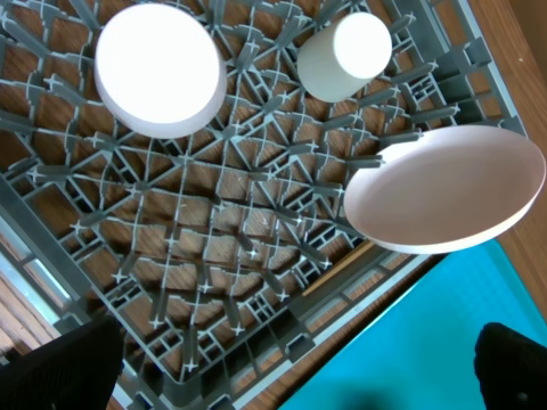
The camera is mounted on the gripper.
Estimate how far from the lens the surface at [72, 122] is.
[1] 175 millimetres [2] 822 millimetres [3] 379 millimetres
3
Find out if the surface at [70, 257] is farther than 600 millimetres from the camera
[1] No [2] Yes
1
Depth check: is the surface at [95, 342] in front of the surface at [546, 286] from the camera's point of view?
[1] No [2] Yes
2
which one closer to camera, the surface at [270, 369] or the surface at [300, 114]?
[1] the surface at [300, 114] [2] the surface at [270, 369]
2
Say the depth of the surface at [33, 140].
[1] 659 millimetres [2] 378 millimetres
2
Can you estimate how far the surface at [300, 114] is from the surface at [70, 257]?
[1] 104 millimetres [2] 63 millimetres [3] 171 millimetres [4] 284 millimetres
4
